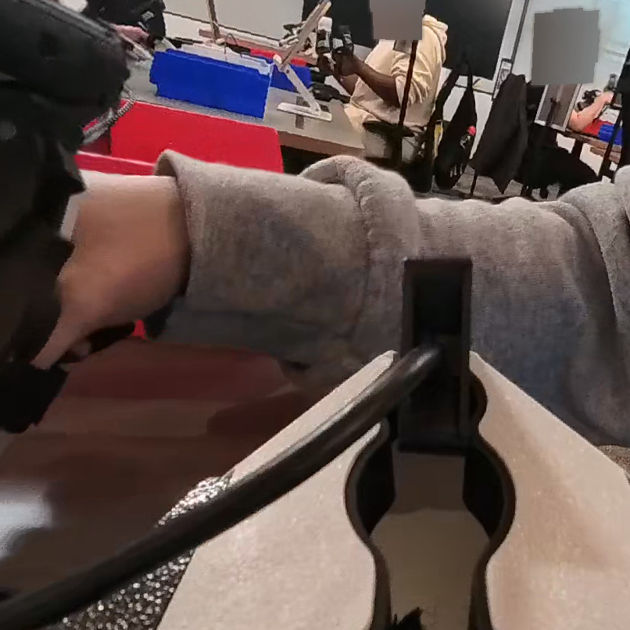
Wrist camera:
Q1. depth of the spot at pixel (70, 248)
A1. 19.8 centimeters

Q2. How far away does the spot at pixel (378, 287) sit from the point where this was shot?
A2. 28.3 centimeters

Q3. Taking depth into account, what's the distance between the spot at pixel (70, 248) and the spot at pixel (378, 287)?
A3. 12.8 centimeters

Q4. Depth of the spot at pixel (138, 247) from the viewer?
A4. 24.2 centimeters

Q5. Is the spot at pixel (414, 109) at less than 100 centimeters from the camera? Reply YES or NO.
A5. NO

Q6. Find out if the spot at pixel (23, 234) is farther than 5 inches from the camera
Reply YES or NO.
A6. YES

